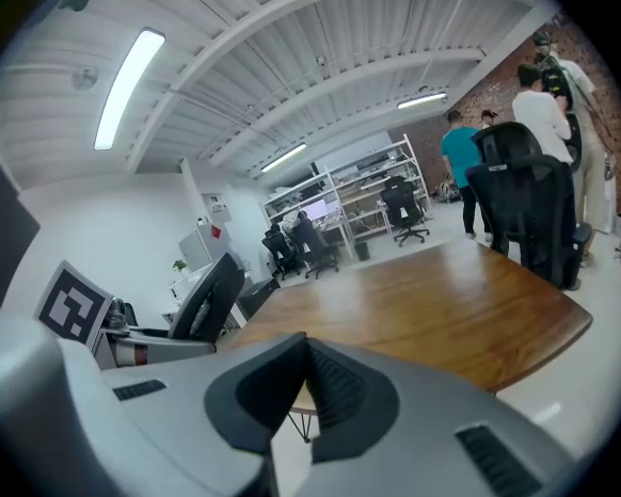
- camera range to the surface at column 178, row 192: 1.973 meters
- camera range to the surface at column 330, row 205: 3.097 meters
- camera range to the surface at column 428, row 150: 3.819 meters
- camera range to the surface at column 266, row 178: 4.166 meters
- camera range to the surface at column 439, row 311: 0.290 meters
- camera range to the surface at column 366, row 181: 3.313 meters
